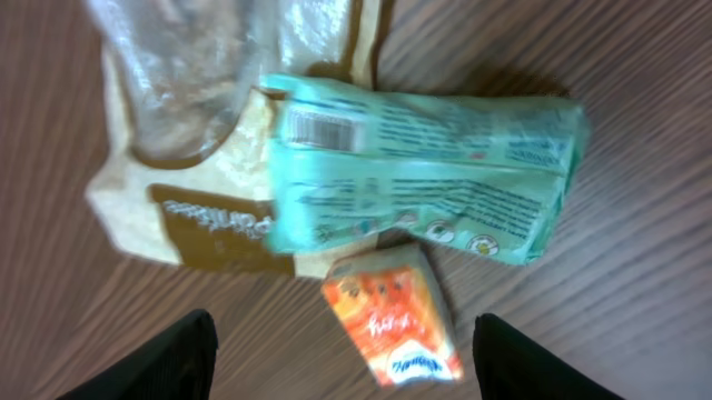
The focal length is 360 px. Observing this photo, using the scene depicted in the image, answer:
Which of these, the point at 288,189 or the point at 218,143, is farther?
the point at 218,143

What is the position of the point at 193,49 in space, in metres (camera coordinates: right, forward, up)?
(-0.066, 0.148, 0.062)

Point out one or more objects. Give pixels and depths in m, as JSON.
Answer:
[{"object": "orange packet", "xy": [392, 317], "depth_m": 0.180}, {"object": "brown-and-white pouch", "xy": [189, 211], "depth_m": 0.178}]

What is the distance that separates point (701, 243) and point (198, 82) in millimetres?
233

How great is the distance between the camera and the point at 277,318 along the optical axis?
0.231m

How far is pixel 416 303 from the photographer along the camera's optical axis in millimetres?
173

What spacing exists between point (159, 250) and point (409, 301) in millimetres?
143

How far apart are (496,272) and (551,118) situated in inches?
3.59

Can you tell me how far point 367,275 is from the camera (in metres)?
0.177

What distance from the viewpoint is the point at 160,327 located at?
0.258 meters

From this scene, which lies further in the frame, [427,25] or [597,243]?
[597,243]

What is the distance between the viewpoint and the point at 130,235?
204 mm

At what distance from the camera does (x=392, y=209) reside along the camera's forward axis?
5.80 inches

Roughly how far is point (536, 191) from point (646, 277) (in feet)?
0.304

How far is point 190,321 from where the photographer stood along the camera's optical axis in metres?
0.082

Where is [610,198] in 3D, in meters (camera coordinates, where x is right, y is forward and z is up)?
(0.114, 0.159, 0.000)

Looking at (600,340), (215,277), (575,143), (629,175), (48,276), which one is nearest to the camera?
(575,143)

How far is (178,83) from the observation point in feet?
0.520
